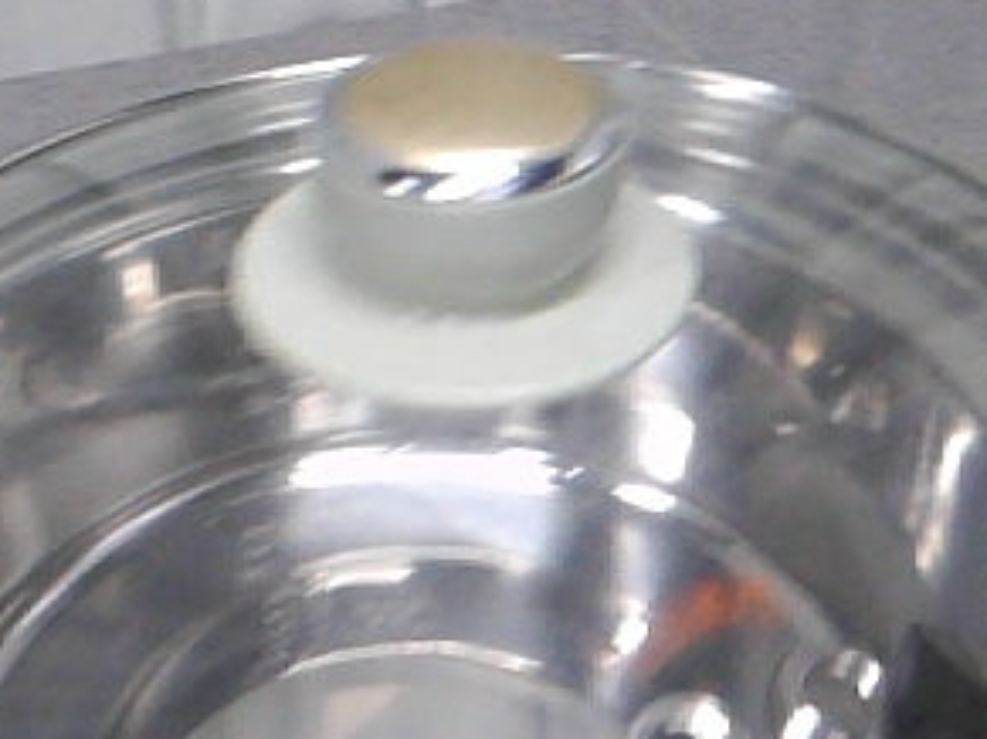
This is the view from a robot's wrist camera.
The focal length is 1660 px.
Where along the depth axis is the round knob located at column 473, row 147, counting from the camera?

22.6 centimetres.

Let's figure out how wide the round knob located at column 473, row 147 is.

4.1 centimetres.

